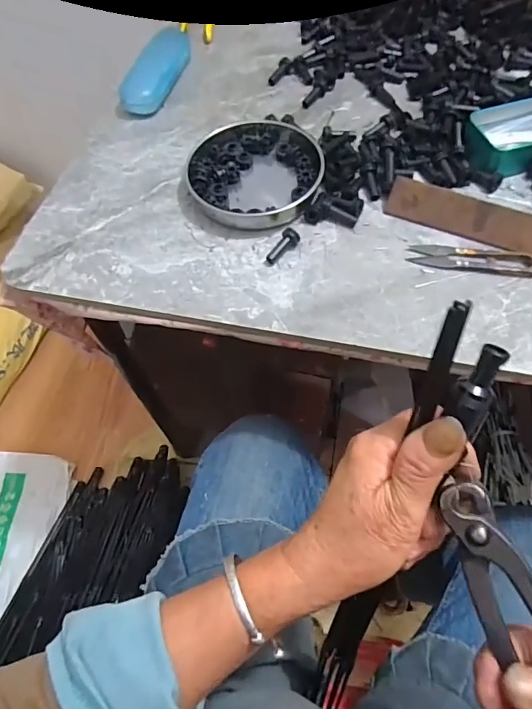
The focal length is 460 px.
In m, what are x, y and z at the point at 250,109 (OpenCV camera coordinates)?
(-0.019, -0.303, 0.566)

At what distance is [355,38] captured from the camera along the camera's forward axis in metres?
0.611

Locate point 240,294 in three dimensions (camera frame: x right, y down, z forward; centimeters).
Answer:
(-2.3, -5.6, 42.4)

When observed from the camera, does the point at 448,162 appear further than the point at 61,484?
No

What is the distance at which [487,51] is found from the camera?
0.603 m

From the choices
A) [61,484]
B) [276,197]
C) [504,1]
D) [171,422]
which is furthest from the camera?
[61,484]

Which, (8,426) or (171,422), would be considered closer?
(171,422)

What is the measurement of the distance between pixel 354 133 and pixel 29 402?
1120 millimetres

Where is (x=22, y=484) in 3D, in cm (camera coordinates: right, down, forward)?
(-59.3, 31.7, 111.4)

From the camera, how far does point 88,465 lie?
1144mm

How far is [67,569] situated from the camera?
890 millimetres

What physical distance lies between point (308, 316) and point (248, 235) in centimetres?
11.6

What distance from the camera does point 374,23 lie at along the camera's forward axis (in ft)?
2.042

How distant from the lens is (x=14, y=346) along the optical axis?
1217 millimetres

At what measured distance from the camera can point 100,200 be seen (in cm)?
49.5

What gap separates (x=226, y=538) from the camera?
454mm

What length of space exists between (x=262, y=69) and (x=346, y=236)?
32.5cm

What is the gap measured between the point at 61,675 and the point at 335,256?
1.236 ft

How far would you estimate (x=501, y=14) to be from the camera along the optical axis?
61.2cm

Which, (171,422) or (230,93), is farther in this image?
(171,422)

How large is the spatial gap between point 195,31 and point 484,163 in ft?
1.502

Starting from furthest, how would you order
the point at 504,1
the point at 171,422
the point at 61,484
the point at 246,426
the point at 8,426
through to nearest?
1. the point at 8,426
2. the point at 61,484
3. the point at 171,422
4. the point at 504,1
5. the point at 246,426

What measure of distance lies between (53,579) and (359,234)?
87.1 centimetres
